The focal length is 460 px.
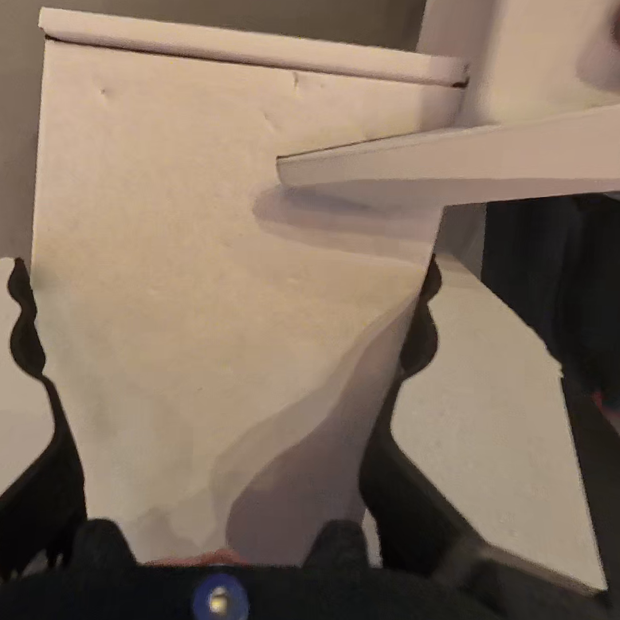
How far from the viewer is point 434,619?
0.174 feet

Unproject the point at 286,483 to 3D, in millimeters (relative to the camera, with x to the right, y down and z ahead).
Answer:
(-9, 48, 132)

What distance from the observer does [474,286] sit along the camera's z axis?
0.113 m

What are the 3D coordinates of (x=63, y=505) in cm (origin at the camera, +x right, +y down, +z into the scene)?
(-3.9, 3.1, 6.9)

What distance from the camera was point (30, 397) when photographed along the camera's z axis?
7.1 centimetres

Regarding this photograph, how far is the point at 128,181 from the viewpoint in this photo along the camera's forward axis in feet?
0.311

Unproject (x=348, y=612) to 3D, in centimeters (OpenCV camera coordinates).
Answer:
(0.3, 3.1, 5.2)

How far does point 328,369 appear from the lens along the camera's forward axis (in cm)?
12.3

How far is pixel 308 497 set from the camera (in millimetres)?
135

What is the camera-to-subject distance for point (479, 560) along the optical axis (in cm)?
6.5

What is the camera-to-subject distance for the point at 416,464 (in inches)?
2.85

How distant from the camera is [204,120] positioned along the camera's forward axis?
3.65 inches
